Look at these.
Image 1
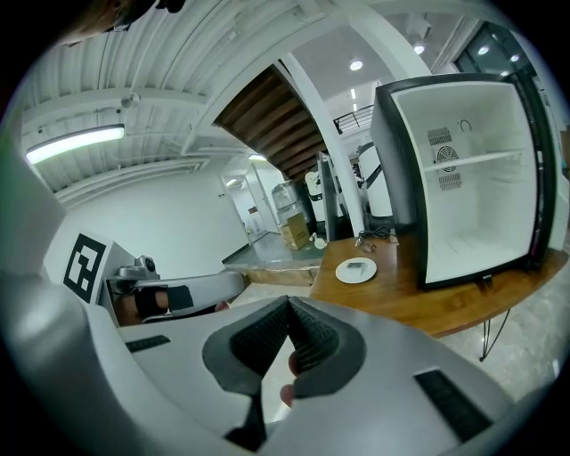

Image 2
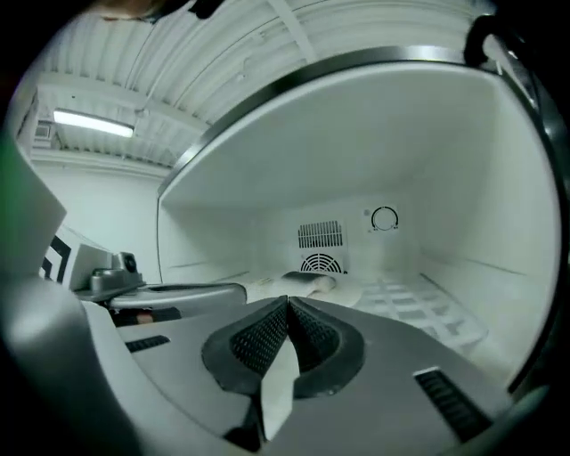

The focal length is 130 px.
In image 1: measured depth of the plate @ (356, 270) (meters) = 0.56
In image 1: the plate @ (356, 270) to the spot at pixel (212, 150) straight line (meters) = 3.74
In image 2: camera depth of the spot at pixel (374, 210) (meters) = 0.22
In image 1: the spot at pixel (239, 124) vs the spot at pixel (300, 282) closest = spot at pixel (300, 282)
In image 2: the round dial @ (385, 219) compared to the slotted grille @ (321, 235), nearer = round dial
